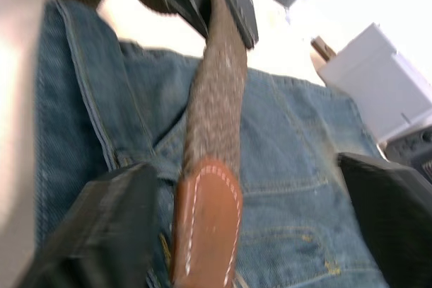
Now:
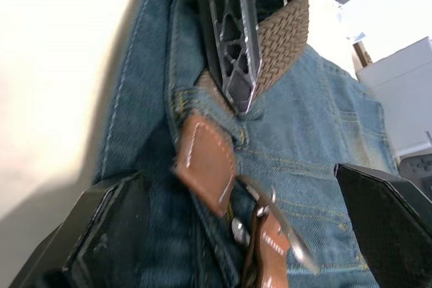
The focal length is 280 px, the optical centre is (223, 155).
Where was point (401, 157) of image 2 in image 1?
[387, 142]
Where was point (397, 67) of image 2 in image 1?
[355, 60]
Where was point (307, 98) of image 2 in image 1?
[258, 119]
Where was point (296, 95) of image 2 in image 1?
[244, 121]
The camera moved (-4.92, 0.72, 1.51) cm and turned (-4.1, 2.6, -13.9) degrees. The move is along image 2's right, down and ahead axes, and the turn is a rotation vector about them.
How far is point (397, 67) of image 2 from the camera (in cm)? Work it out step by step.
In image 1: (355, 60)
Lens distortion: small
Without the rotation = (355, 60) rotated by (4.1, -2.6, 13.9) degrees = (364, 73)
Shift in x = 364 − 397 = -33 px
Pixels from centre = 364 − 223 = 141 px
Depth = (focal length × move right − pixels from centre × move ahead) / shift = (280 × (-4.92) − 141 × 1.51) / (-33) = (-1377.6 − 212.91) / (-33) = -1590.51 / (-33) = 48.2 cm
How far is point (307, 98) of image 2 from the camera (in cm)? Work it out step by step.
In image 1: (258, 119)
Lens distortion: small
Without the rotation = (258, 119) rotated by (4.1, -2.6, 13.9) degrees = (256, 107)
Shift in x = 256 − 307 = -51 px
Pixels from centre = 256 − 223 = 33 px
Depth = (focal length × move right − pixels from centre × move ahead) / shift = (280 × (-4.92) − 33 × 1.51) / (-51) = (-1377.6 − 49.83) / (-51) = -1427.43 / (-51) = 28.0 cm
